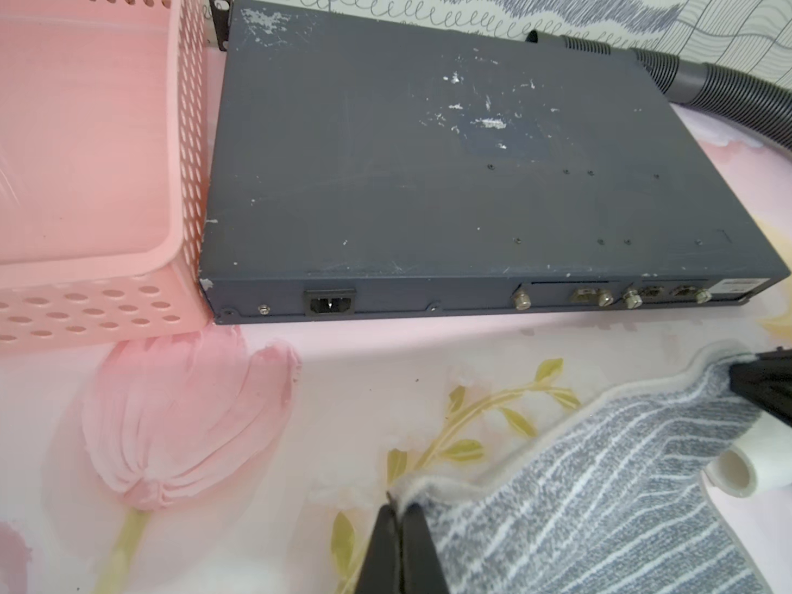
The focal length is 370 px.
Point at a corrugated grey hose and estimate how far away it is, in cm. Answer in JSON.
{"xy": [785, 114], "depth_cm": 44.9}
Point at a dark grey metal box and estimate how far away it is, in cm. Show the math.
Pixel: (441, 173)
Edge pixels: (213, 159), (759, 230)
Apparent span = sqrt((759 - 213)**2 + (230 - 159)**2) = 551 px
Physical span ~ 43.6 cm
Distance = focal length * physical span / apparent span = 370 * 43.6 / 551 = 29.3 cm
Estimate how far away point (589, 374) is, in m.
0.269
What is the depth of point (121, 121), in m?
0.290
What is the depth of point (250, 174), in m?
0.236
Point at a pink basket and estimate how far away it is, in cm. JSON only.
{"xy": [46, 180], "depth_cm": 25.6}
